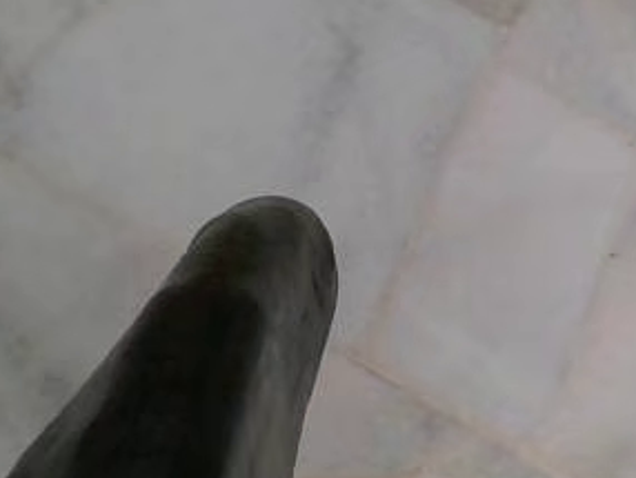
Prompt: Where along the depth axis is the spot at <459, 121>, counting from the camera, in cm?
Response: 73.5 cm.

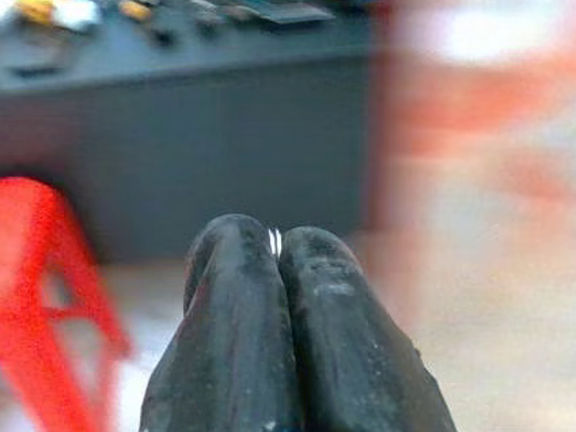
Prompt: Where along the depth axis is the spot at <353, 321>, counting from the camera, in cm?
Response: 6.6 cm.

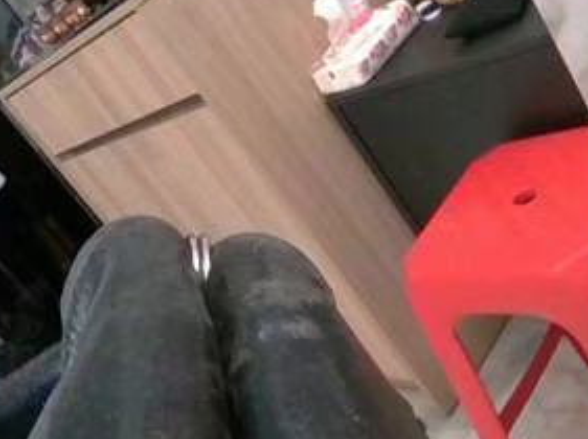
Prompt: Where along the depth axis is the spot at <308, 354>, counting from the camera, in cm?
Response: 6.9 cm.

